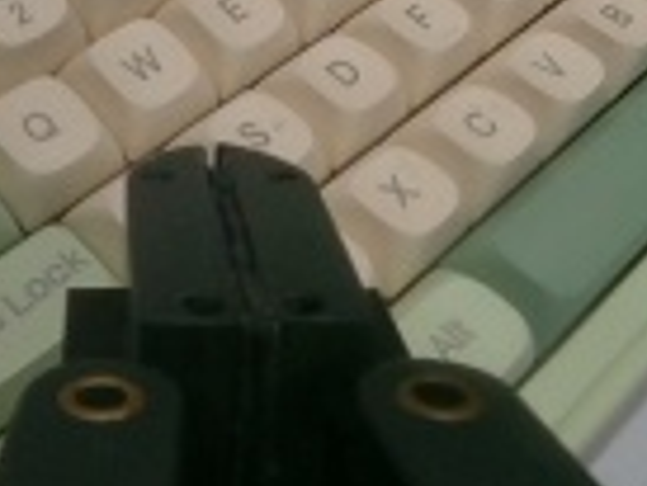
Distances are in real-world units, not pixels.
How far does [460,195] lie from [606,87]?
3.8cm

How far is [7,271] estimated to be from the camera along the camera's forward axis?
0.124 metres

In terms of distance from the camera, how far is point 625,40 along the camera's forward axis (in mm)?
176

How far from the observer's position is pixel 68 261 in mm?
126

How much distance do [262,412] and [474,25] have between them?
0.104m

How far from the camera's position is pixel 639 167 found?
16.4cm

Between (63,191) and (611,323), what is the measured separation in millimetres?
77

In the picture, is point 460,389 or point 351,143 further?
point 351,143

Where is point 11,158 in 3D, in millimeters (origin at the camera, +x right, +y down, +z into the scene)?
(-41, -11, 131)

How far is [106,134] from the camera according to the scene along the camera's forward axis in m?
0.139

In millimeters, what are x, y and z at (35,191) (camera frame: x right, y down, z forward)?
(-38, -7, 131)

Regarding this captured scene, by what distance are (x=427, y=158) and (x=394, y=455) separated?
0.291 ft

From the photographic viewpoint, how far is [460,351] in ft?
0.454

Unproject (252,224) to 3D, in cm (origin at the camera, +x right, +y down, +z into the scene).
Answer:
(-0.7, -0.2, 9.2)

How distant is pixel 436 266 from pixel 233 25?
0.151 ft

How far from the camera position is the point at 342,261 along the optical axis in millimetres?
89

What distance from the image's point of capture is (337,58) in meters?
0.157

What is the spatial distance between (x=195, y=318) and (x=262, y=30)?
85 mm

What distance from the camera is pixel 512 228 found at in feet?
0.496
